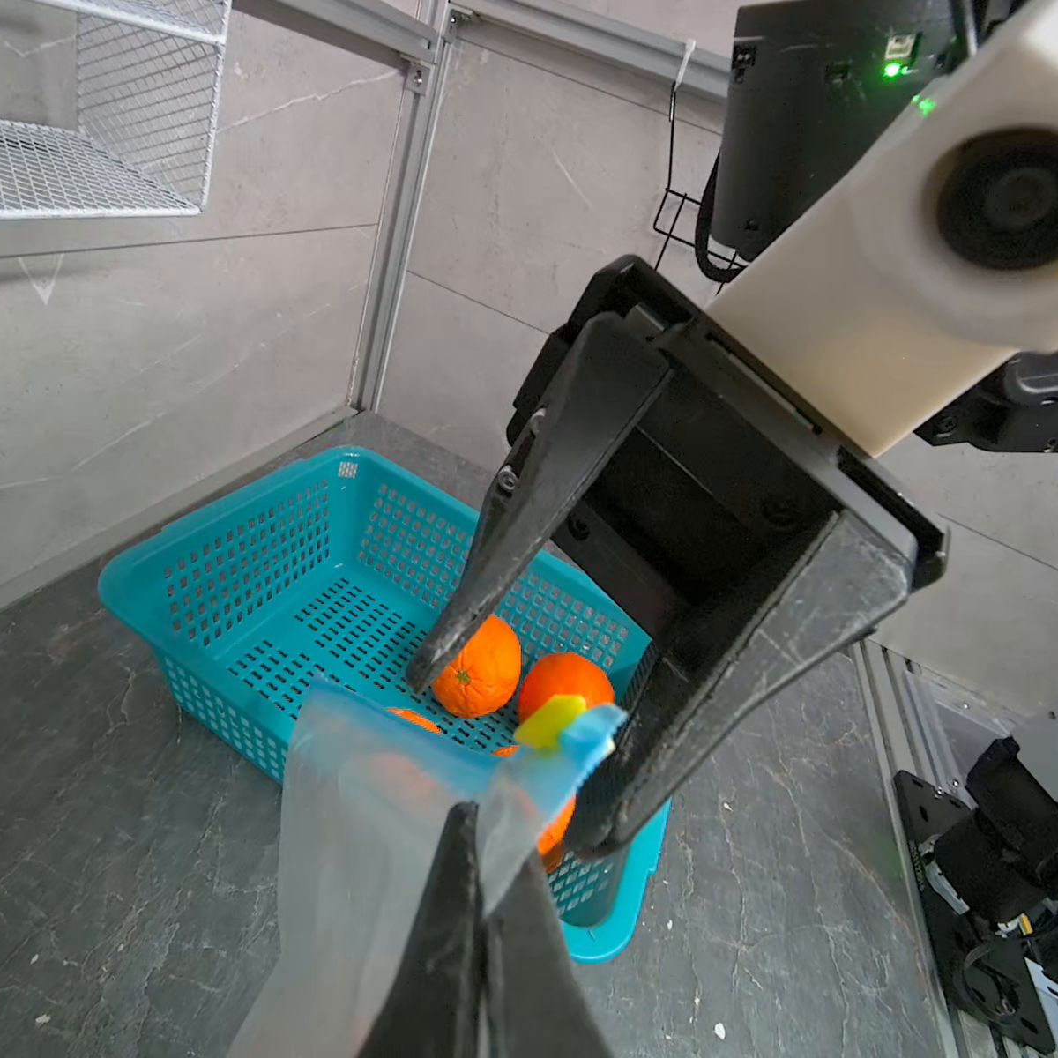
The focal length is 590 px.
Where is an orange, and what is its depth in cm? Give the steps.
Location: (478, 681)
Edges: (452, 713), (516, 638)
Size in pixels = sqrt((516 - 452)^2 + (713 - 638)^2) = 99 px
Real size ≈ 7.1 cm
Distance = focal length * real size / size in pixels = 590 * 7.1 / 99 = 42.3 cm
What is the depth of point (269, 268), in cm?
60.7
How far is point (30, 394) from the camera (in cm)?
42.9
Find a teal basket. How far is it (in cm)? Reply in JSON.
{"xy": [301, 582], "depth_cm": 52.9}
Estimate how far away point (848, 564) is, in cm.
12.0
